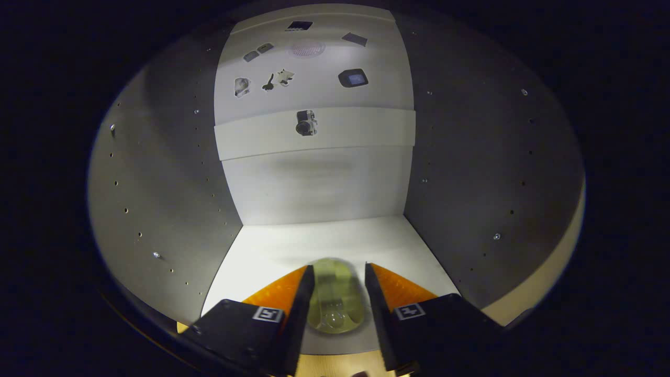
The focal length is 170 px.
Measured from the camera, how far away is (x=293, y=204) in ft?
1.003

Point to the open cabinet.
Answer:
(156,183)

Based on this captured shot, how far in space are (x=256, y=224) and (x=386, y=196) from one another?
10.57 inches

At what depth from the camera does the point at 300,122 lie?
0.239 m

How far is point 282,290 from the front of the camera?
0.095 meters

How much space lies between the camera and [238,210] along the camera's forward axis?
0.301 m

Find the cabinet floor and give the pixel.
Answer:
(319, 238)

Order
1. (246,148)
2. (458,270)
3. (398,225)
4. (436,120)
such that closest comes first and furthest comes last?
1. (458,270)
2. (436,120)
3. (246,148)
4. (398,225)

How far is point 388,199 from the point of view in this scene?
0.321m

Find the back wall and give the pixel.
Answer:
(314, 183)

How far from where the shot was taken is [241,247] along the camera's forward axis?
0.255 meters

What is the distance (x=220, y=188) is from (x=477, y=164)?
1.226ft

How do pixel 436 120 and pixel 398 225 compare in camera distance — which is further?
pixel 398 225

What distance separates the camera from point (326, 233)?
29.5 centimetres

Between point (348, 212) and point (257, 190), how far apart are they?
177mm

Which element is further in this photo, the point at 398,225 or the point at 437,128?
the point at 398,225

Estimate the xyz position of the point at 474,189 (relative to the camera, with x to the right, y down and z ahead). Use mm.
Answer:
(148, -7, 146)

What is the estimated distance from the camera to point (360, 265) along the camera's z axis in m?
0.222

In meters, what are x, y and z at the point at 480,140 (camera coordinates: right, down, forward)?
(0.146, -0.065, 0.123)

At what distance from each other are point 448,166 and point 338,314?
0.792 feet
